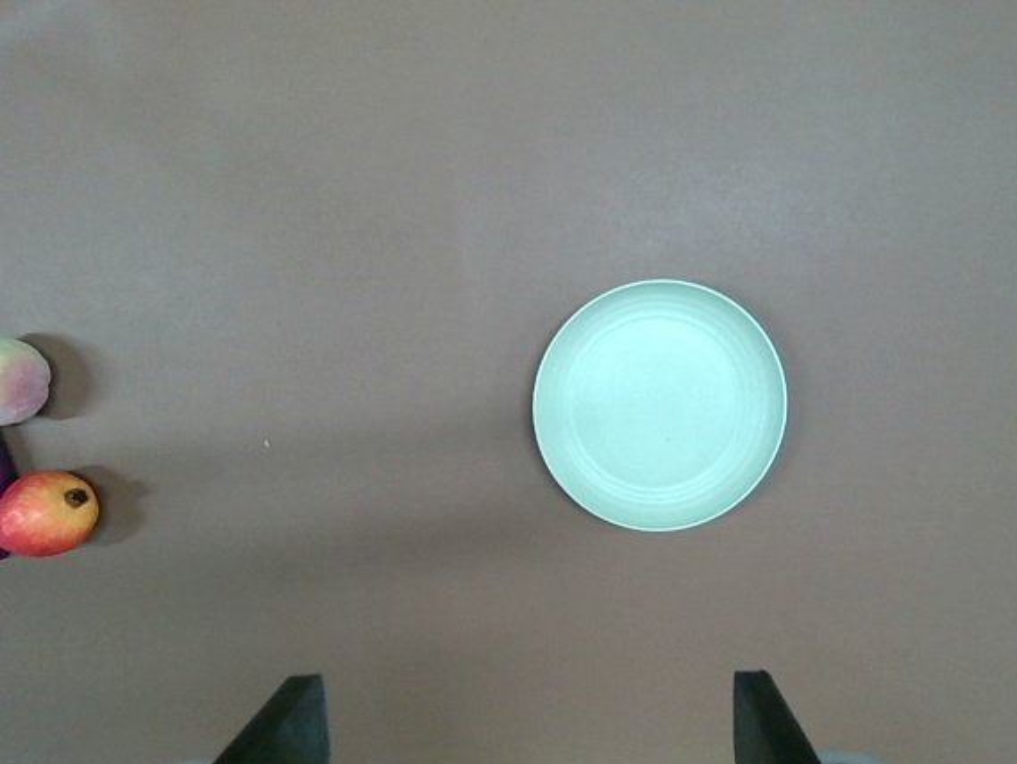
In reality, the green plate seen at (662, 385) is 22.5 cm wide.
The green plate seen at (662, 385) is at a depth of 62.7 cm.
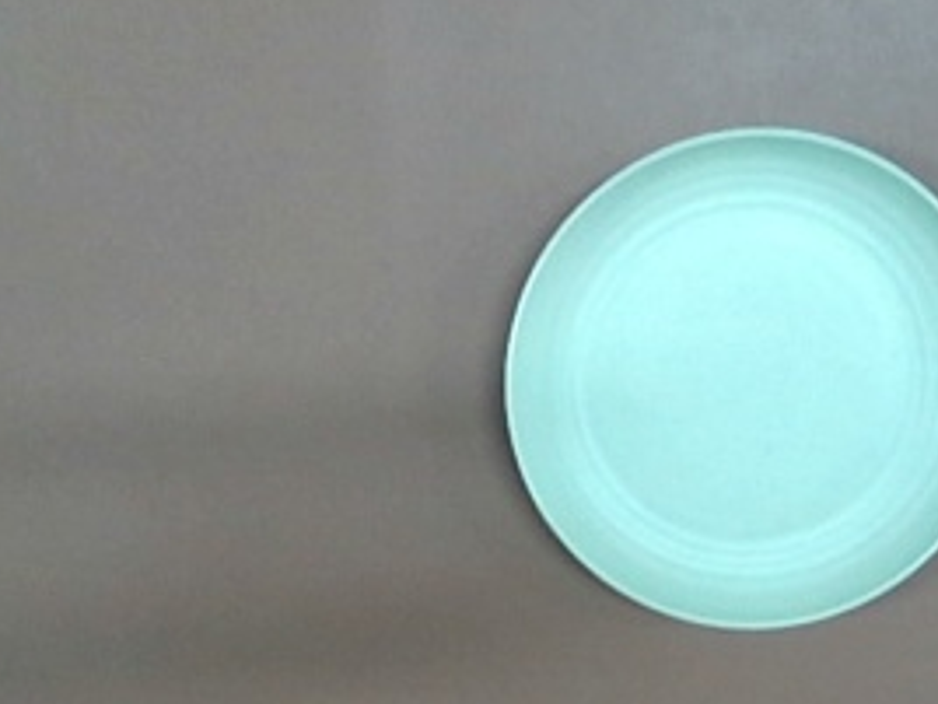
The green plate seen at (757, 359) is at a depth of 62.1 cm.
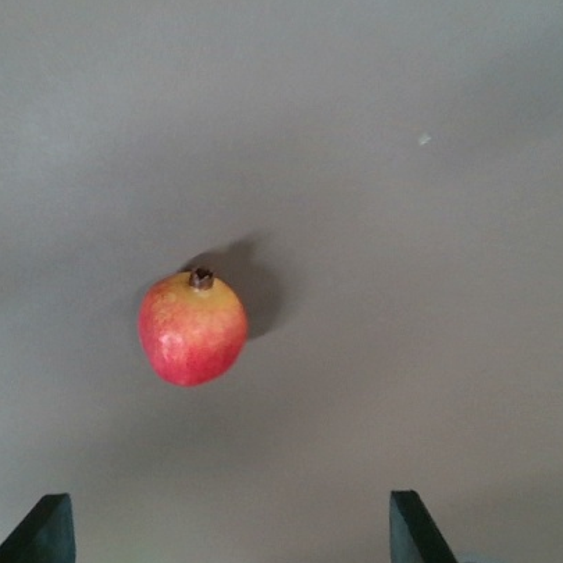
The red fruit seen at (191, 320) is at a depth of 35.1 cm.
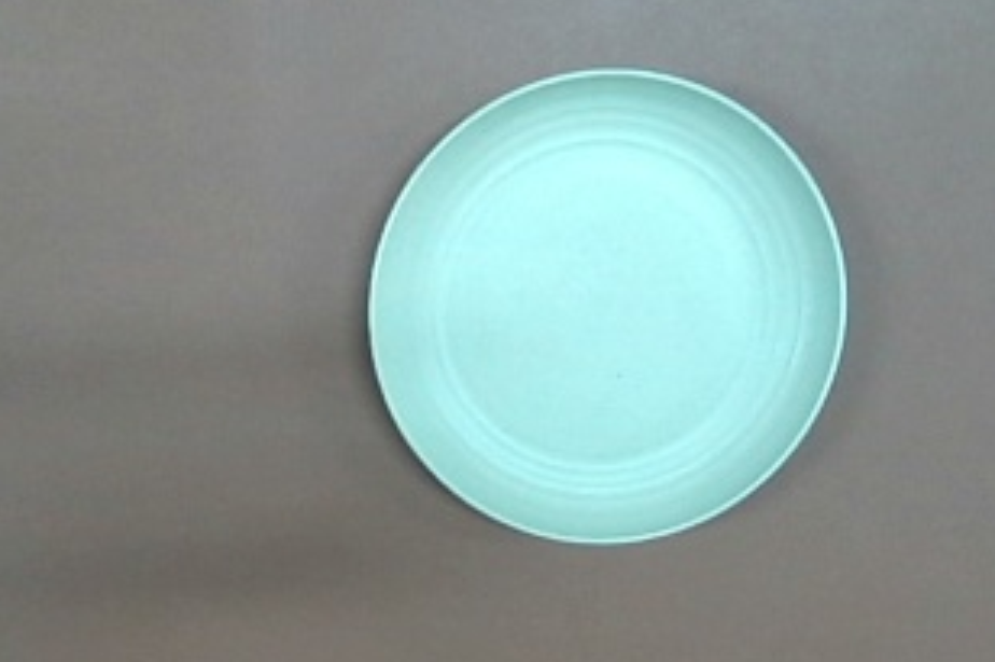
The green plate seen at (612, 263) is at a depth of 60.1 cm.
